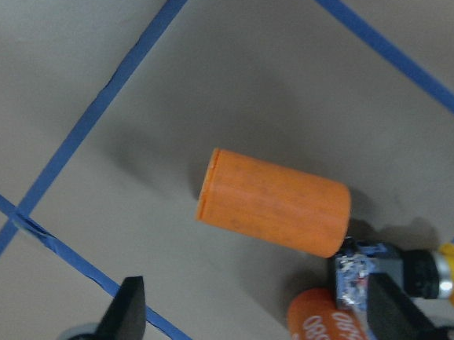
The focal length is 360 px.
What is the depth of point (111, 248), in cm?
24.9
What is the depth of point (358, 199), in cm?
23.8
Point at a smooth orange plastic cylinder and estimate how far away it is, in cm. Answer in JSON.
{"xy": [291, 208], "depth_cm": 19.7}
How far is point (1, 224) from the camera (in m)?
0.250
